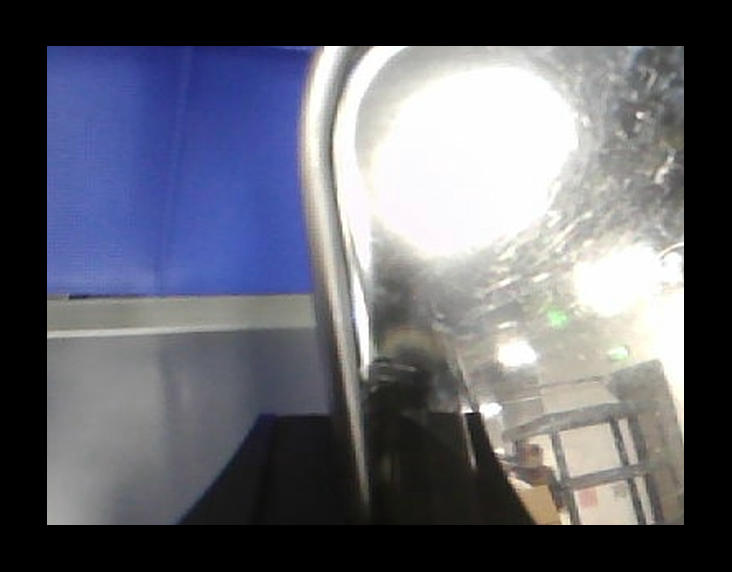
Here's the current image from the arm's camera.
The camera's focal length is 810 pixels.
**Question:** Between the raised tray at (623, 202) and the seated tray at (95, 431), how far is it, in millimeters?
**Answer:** 292mm

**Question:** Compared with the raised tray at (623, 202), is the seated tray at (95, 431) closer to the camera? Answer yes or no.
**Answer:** no

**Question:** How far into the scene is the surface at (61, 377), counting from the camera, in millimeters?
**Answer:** 393mm

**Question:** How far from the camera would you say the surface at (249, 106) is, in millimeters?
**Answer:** 335mm

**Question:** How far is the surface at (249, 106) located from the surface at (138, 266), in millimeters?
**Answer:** 111mm

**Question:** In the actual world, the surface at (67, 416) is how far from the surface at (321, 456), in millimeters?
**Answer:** 307mm

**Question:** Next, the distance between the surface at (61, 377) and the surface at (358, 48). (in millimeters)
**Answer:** 309mm

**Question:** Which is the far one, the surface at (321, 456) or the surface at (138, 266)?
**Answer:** the surface at (138, 266)

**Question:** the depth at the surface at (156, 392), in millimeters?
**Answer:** 400mm

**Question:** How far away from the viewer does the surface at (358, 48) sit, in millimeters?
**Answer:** 133mm

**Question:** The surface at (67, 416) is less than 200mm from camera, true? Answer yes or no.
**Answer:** no

